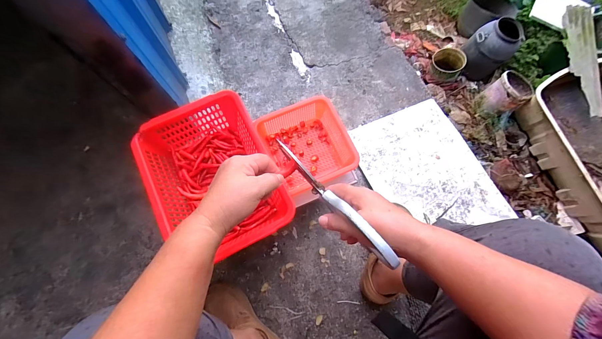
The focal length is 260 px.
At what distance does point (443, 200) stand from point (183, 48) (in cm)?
94.5

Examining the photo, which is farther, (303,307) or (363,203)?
(303,307)

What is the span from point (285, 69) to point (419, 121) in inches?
19.34

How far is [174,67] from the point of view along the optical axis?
0.703 meters

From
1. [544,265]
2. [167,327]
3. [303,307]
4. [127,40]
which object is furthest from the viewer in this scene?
[303,307]

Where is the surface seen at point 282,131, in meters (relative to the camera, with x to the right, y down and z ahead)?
(-0.042, -0.084, 0.564)

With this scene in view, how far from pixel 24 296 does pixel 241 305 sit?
57.0 centimetres

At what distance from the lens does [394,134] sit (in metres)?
0.820

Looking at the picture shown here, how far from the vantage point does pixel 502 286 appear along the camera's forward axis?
0.223 meters

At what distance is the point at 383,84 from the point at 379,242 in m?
0.776

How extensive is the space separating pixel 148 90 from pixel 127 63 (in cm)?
8.3

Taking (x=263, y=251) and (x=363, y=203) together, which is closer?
(x=363, y=203)

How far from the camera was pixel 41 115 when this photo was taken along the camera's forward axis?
827 mm

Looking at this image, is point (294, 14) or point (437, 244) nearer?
point (437, 244)

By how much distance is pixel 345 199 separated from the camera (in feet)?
1.035

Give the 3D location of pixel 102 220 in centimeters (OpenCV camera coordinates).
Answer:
(-57.3, 14.6, 73.5)

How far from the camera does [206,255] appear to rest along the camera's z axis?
25.8cm

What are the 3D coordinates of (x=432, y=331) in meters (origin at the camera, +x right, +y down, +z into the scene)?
(0.179, 0.220, 0.348)

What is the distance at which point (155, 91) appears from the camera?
541 millimetres

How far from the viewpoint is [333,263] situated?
0.702 m

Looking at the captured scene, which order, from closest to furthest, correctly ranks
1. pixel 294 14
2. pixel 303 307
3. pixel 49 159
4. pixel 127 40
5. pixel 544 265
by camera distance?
pixel 544 265 < pixel 127 40 < pixel 303 307 < pixel 49 159 < pixel 294 14

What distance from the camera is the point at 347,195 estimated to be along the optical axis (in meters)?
0.316

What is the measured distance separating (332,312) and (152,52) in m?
0.757
